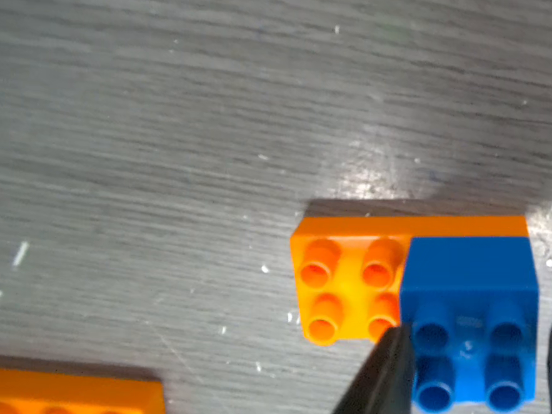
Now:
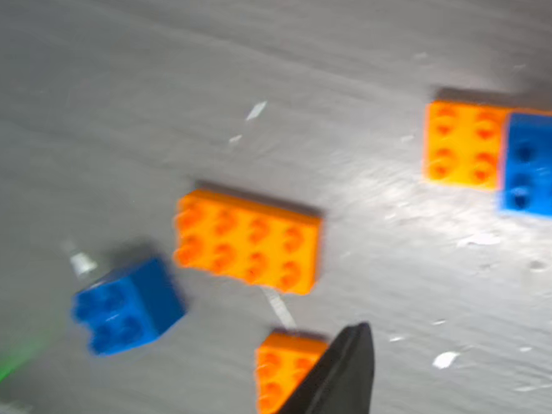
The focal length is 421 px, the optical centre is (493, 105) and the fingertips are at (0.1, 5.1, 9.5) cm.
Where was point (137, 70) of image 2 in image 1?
out of view
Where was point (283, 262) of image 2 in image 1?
out of view
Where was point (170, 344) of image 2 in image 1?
out of view
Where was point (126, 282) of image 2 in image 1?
out of view
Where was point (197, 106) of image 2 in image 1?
out of view
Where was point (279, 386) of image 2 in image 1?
out of view
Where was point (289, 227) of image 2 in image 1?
[103, 412]
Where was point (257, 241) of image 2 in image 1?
out of view
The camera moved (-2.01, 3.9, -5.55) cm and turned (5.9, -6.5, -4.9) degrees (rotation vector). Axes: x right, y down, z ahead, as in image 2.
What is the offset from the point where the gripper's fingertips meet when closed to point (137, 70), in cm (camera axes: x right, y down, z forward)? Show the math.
In image 1: out of view, so can't triangulate
Estimated depth: about 18.9 cm
Right of the camera = (x - centre x) * depth / focal length = (137 - 493) * 18.9 / 421 = -16.0 cm
Down from the camera = (y - centre y) * depth / focal length = (70 - 105) * 18.9 / 421 = -1.6 cm
Offset = (right, down, depth) - fingertips = (-16.0, -1.6, 18.9) - (0.1, 5.1, 9.5) = (-16.1, -6.7, 9.4) cm
Is that point where the fingertips would close? no
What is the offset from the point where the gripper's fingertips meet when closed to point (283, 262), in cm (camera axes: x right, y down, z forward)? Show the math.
In image 1: out of view, so can't triangulate
Estimated depth: about 18.8 cm
Right of the camera: about -9.4 cm
Down from the camera: about 6.6 cm
Offset = (right, down, depth) - fingertips = (-9.4, 6.6, 18.8) - (0.1, 5.1, 9.5) = (-9.5, 1.5, 9.3) cm
Is that point where the fingertips would close? no
